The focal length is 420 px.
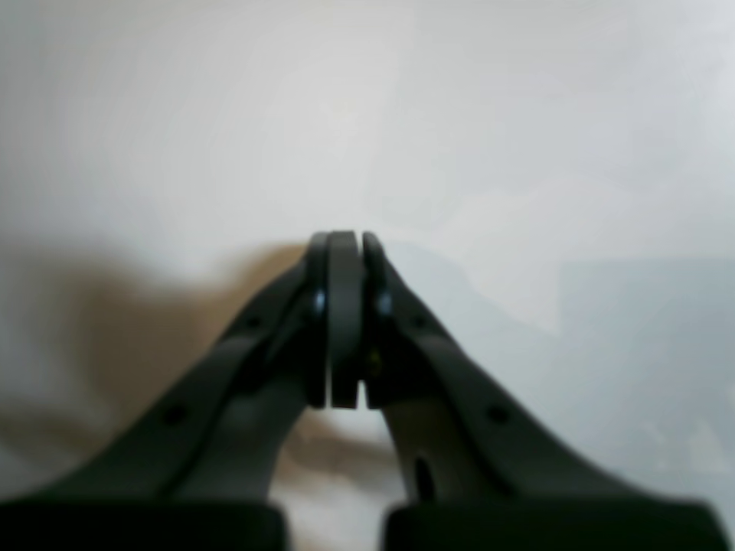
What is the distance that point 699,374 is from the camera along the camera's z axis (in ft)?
0.450

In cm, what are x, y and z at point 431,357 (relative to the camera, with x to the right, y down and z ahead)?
(1.1, 1.5, 7.6)

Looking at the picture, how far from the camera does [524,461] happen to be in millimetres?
57

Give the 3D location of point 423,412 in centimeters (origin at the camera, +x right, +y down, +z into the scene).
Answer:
(1.0, 2.5, 7.7)

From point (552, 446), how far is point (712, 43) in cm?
12.5

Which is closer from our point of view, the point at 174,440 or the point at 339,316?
the point at 174,440

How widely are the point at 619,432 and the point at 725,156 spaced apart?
0.093 metres

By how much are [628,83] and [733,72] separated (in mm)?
25

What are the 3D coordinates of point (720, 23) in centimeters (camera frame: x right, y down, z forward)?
(9.5, -6.8, 11.7)

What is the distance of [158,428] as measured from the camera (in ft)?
0.192

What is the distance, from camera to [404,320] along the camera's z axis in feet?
0.289

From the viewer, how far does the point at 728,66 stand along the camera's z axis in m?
0.118

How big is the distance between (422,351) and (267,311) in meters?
0.034

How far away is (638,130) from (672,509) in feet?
0.391

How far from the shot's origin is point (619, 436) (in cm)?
14.9

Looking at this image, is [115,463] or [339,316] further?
[339,316]

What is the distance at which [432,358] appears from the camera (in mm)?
76

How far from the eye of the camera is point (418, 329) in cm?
8.6

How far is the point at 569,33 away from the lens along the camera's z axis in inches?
5.01

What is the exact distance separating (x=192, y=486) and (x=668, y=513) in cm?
5.4
